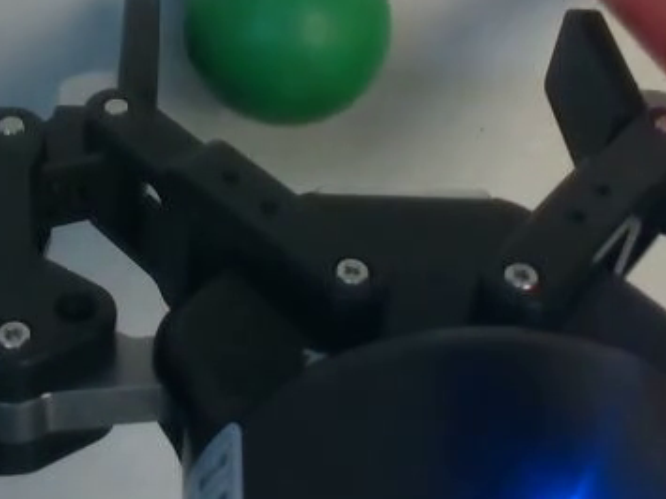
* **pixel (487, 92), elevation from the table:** 0.0 inches
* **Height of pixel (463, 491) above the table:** 6.5 inches
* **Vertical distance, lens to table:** 8.9 inches
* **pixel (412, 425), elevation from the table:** 6.2 inches
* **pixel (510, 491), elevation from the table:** 6.6 inches
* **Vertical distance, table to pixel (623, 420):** 6.3 inches
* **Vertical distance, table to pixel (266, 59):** 1.5 inches
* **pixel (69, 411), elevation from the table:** 5.1 inches
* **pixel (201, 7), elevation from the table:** 0.9 inches
